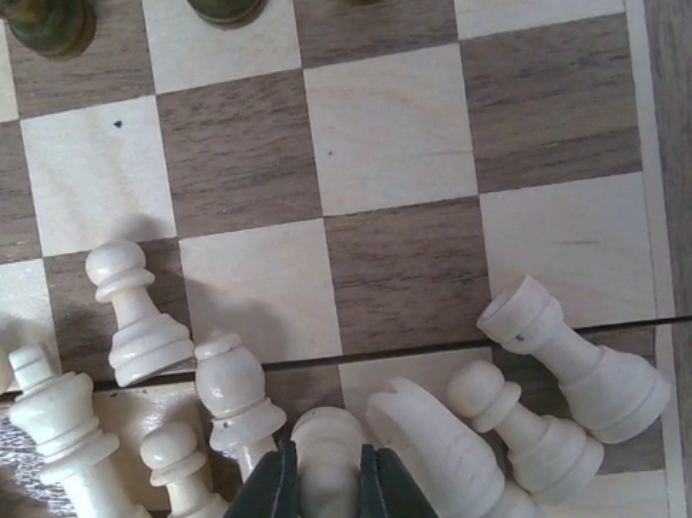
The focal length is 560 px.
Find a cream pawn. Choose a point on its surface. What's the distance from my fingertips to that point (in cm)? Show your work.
Where the fingertips would meet: pixel (327, 480), depth ≈ 9.6 cm
Cream pawn: pixel (556, 458), depth ≈ 9.8 cm
Ahead = object depth - fingertip depth = 9.8 - 9.6 = 0.2 cm
Right of the fingertips ≈ 4.0 cm
Down from the fingertips ≈ -0.3 cm
Straight-line distance = √(ahead² + right² + down²) = √(0.2² + 4.0² + (-0.3)²) = 4.0 cm
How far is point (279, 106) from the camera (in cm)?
11.1
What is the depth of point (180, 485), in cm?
11.1
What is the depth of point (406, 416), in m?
0.099
